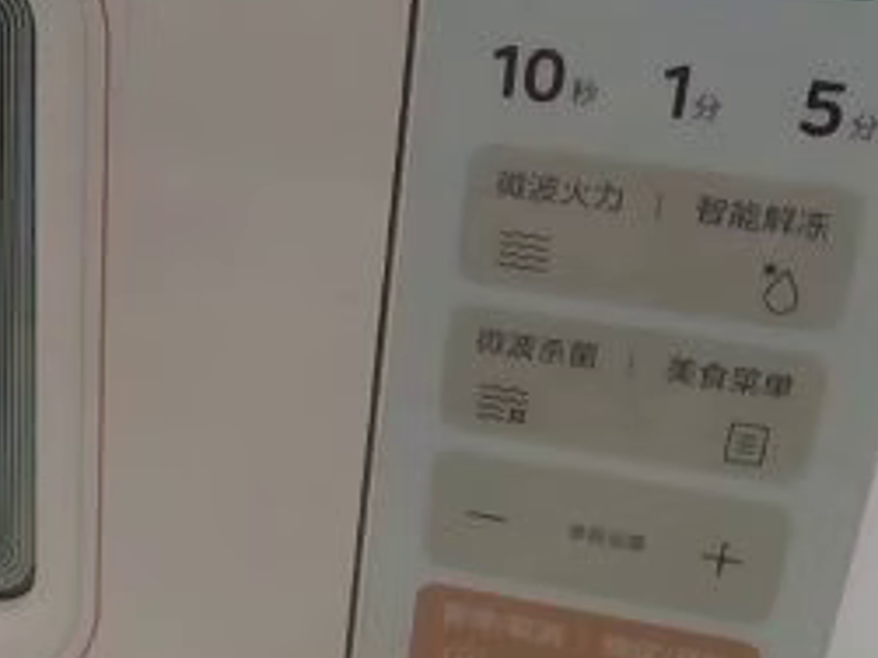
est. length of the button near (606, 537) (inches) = 2.3
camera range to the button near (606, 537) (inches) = 9.1
